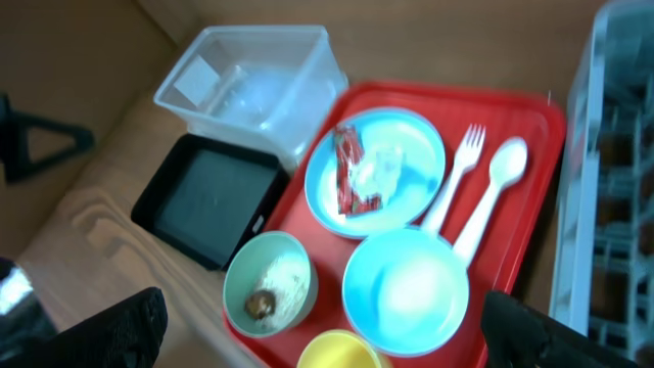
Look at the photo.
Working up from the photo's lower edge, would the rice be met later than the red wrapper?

No

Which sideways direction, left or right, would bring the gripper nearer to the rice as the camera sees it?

Left

